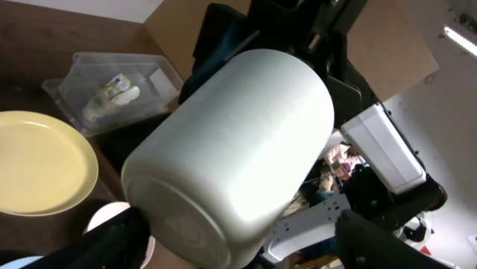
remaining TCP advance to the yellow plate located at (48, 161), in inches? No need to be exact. 11in
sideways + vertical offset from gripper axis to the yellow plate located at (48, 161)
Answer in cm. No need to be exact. Left 32cm and down 15cm
